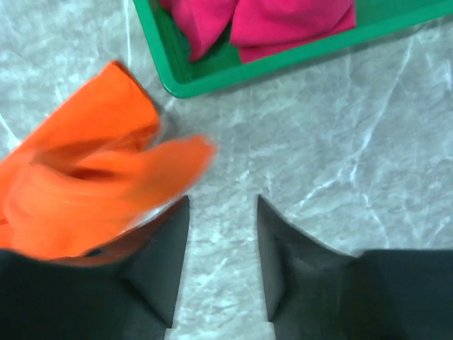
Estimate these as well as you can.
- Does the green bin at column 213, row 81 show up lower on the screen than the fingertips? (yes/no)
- no
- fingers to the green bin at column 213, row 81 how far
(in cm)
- approx. 11.8 cm
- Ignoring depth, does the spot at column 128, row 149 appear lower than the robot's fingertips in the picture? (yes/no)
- no
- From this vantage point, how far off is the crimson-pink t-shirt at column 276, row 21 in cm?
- approx. 22.8 cm
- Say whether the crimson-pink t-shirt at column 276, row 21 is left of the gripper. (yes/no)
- no
